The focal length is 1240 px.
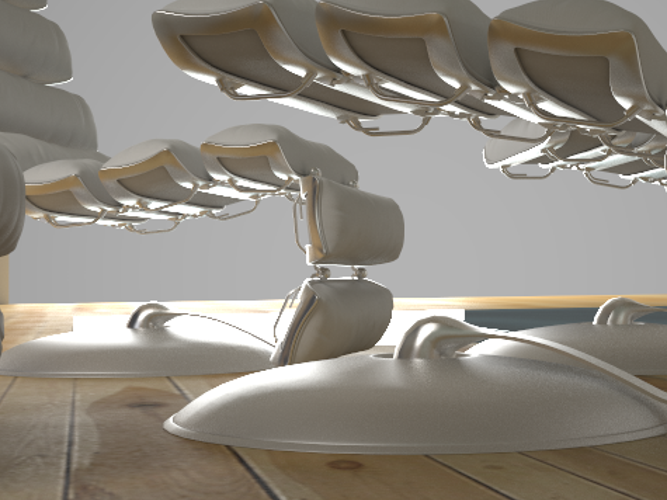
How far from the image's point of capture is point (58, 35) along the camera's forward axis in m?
2.45

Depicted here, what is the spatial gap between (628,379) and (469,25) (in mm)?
394

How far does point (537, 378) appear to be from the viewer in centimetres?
120

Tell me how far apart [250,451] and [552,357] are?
91 centimetres

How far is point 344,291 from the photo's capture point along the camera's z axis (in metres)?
2.04

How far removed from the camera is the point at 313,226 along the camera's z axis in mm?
1843

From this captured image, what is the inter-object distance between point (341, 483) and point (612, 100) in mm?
436

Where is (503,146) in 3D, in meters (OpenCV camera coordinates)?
(0.30, -0.18, 2.20)

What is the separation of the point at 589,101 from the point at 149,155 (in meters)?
0.92

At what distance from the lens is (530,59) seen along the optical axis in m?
1.04

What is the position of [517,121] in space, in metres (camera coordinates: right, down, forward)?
(0.32, -0.23, 2.18)

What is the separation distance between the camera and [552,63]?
1.03 meters

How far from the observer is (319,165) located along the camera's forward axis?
210 cm

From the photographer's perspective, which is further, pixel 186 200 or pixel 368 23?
pixel 186 200

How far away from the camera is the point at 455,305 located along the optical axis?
597 centimetres

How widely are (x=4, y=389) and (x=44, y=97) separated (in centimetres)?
71

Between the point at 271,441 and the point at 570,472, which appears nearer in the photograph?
the point at 570,472

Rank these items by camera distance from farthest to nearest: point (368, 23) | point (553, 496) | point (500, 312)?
point (500, 312)
point (368, 23)
point (553, 496)

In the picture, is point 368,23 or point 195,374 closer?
point 368,23

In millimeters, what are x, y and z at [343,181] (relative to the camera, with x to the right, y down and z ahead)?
(18, -124, 2263)

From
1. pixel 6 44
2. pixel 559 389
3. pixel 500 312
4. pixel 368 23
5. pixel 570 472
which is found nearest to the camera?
pixel 570 472

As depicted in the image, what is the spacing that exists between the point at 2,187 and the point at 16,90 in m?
1.02

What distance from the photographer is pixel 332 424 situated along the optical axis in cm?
111
